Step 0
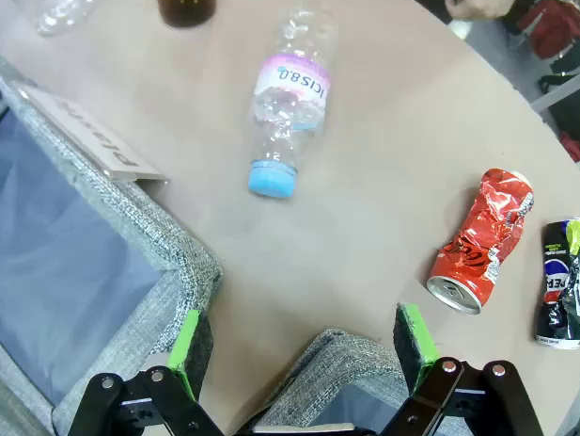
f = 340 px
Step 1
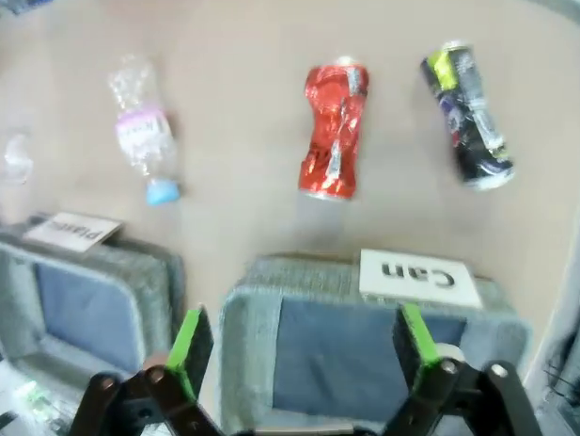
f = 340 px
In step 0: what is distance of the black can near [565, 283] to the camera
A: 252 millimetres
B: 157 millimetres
A
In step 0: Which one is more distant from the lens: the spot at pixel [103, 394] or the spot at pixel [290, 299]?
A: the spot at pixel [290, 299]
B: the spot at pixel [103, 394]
A
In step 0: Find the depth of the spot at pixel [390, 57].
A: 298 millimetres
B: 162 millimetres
A
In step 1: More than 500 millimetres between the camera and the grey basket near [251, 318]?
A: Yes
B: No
B
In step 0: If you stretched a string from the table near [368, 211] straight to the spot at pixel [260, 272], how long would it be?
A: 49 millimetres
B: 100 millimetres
B
